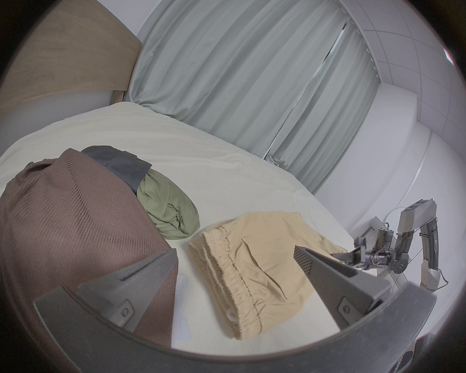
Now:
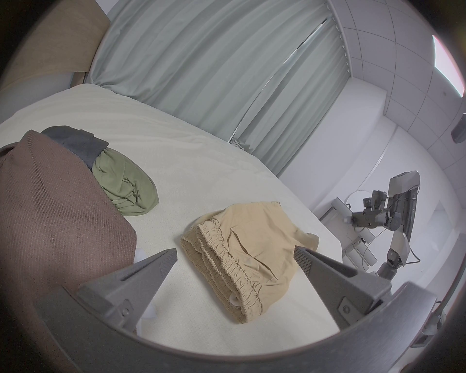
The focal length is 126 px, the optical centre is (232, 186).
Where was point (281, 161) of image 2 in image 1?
[317, 177]
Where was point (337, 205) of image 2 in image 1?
[375, 224]
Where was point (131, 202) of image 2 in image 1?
[174, 227]
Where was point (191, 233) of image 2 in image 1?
moved
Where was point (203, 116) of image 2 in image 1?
[238, 133]
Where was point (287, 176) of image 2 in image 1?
[323, 193]
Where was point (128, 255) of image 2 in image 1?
[170, 281]
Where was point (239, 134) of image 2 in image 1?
[274, 151]
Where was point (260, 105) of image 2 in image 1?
[294, 120]
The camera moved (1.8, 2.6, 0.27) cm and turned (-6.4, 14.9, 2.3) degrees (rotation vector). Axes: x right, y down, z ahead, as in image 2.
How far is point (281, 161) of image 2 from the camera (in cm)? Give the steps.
Same point in image 1: (317, 177)
Lens distortion: too large to triangulate
Depth ≈ 209.3 cm
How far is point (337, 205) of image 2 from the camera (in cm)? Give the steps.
Same point in image 1: (375, 224)
Lens distortion: too large to triangulate
Depth ≈ 179.8 cm
